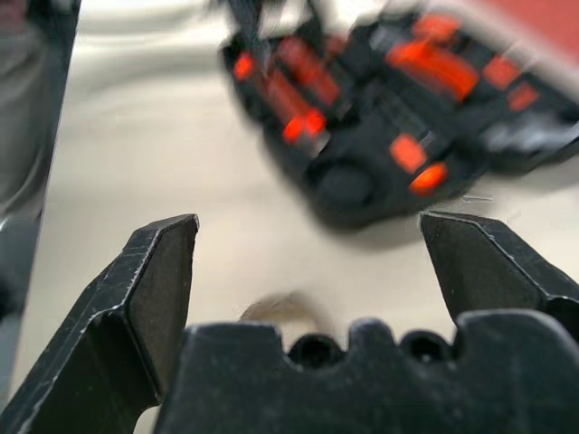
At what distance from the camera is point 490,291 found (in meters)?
0.071

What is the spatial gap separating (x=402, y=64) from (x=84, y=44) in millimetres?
339

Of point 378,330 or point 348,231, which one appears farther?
point 348,231

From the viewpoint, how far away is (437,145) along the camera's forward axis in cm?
28.0

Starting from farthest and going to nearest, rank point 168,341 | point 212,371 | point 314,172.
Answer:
point 314,172 → point 168,341 → point 212,371

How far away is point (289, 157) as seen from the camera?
26.5cm

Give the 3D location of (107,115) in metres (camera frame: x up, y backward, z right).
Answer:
(0.088, -0.311, -0.157)

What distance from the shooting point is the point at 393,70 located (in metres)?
0.338

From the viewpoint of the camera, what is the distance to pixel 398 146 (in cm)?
28.3

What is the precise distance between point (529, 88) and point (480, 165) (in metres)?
0.142

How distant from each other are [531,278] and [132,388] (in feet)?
0.237

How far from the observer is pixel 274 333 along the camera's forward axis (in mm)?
50

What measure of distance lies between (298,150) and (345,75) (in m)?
0.118

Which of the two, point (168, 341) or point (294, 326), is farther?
point (294, 326)

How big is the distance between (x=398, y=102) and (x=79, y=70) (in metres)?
0.313

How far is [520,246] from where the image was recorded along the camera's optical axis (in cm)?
6.8

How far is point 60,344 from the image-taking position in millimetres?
53

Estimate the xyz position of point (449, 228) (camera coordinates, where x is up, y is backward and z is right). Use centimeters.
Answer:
(-0.3, -8.7, 4.0)

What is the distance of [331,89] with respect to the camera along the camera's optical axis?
0.323m

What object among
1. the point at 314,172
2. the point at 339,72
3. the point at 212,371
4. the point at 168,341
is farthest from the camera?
the point at 339,72

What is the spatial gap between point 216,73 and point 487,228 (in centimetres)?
34.9

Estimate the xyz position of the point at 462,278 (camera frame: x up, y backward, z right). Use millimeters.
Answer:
(-15, -81, 41)

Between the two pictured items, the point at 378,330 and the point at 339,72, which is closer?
the point at 378,330
